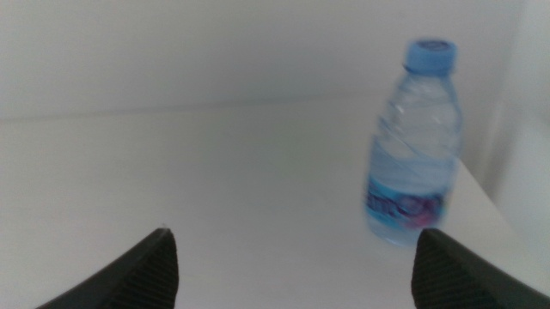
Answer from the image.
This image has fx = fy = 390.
Question: i need the depth for the surface at 537,32
Answer: Its depth is about 49.3cm.

Question: Please compute the straight-line distance between the surface at 323,14 and the surface at 305,144.
Answer: I'd say 18.2cm.

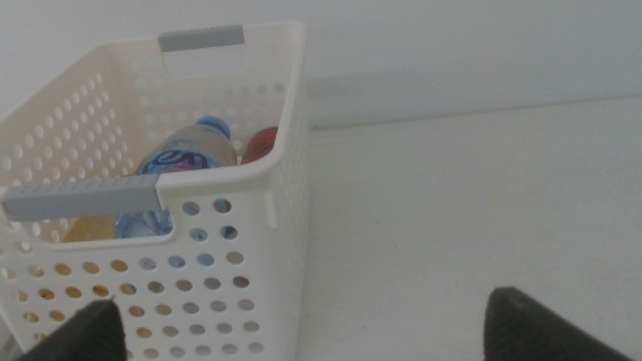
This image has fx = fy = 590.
Question: i need the depth for the surface at 76,84
Answer: Its depth is about 43.8cm.

Question: Please compute the straight-line distance between the surface at 76,84 and the surface at 591,256.
Answer: I'd say 38.7cm.

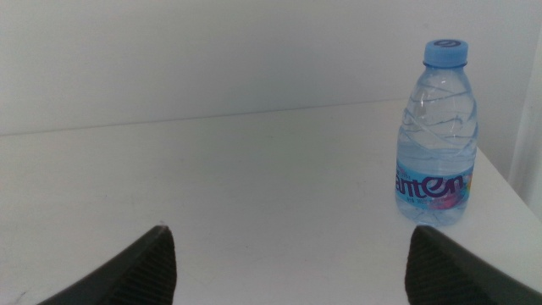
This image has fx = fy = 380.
Question: i need the depth for the surface at 306,187
Answer: Its depth is about 43.3cm.

Question: Please compute the straight-line distance between the surface at 290,231 and the surface at 410,148.
Answer: I'd say 13.6cm.

